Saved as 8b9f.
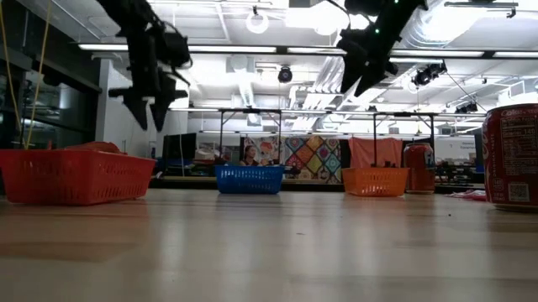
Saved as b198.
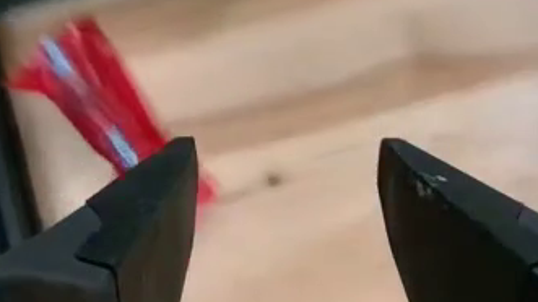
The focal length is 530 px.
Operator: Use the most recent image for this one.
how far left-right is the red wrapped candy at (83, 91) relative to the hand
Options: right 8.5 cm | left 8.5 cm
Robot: left 8.5 cm
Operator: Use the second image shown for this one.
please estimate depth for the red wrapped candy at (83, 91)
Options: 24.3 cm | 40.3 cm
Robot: 24.3 cm
